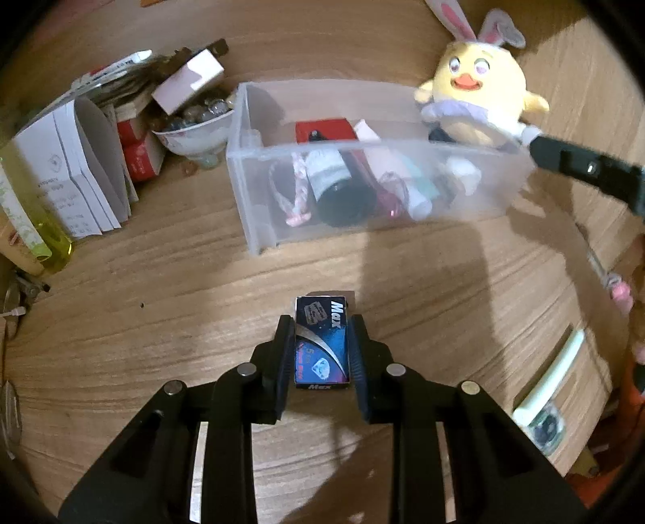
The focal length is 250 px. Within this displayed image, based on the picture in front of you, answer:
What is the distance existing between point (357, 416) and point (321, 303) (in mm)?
64

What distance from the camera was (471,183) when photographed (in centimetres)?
16.1

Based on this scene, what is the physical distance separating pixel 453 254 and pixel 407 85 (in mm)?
321

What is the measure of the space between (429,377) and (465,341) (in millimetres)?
36

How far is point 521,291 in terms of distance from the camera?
0.156 meters

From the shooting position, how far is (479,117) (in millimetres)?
223

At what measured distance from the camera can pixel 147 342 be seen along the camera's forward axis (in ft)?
0.399

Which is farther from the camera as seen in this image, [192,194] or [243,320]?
[192,194]

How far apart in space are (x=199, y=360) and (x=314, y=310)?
2.86 inches

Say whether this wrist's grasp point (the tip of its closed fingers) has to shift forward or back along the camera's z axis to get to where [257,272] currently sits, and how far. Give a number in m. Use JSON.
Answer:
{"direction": "forward", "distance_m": 0.027}

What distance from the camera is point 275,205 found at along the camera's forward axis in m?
0.137

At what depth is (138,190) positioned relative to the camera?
210mm

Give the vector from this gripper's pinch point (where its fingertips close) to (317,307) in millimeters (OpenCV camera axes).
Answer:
(-2, -10, -1)

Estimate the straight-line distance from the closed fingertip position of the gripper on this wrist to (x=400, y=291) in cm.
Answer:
5.8

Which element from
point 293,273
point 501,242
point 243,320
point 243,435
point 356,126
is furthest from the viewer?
point 356,126

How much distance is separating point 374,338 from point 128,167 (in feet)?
0.873

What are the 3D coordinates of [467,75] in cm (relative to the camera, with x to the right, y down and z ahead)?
(19.7, -24.9, 22.1)

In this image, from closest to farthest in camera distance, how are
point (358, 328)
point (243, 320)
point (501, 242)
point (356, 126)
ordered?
1. point (358, 328)
2. point (243, 320)
3. point (501, 242)
4. point (356, 126)

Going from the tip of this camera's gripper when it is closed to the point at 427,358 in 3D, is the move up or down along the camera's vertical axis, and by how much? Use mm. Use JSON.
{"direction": "down", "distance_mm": 22}

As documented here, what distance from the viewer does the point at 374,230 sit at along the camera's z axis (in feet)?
0.605

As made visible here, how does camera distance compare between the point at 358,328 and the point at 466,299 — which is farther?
the point at 466,299

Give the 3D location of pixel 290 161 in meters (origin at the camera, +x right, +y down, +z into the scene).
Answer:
(-0.016, -0.048, 0.114)

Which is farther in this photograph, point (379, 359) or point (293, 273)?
point (293, 273)

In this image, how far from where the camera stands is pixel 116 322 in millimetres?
125

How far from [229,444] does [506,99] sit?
0.404 m

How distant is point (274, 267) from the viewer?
161 millimetres

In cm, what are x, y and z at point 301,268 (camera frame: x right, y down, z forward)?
(-1.4, 0.5, 16.2)
